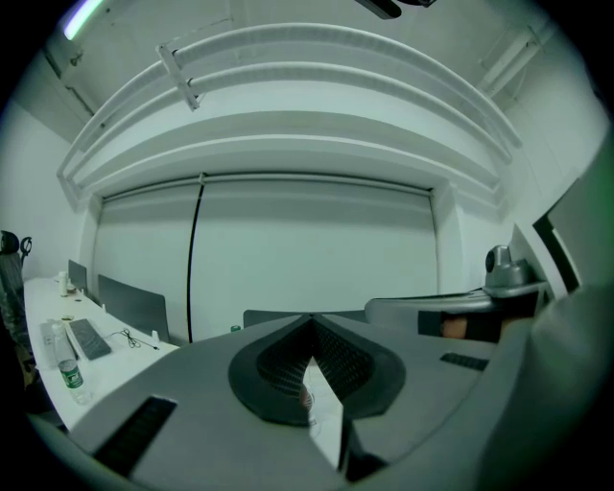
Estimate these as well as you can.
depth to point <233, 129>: 0.725 m
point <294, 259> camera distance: 0.824 m
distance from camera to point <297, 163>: 0.826 m
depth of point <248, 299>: 0.773 m
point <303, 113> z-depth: 0.660 m
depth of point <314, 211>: 0.878 m
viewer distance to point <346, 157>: 0.758 m
